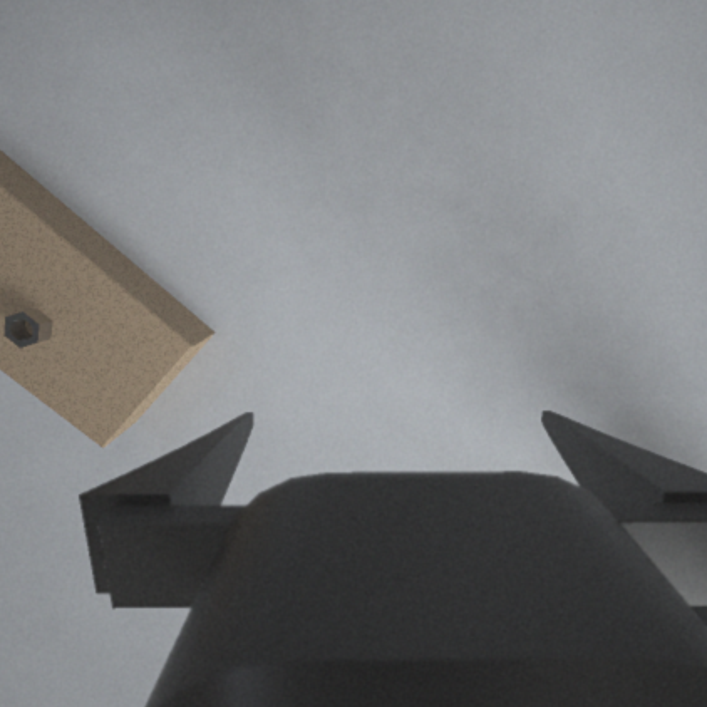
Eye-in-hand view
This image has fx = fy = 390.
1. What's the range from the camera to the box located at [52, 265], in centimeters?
about 19.4 cm
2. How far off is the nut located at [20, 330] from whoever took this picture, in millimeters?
about 201 mm
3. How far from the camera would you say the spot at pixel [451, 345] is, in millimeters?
about 231 mm
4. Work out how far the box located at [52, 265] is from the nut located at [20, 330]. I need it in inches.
about 1.4 in
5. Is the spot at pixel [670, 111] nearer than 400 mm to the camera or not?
yes
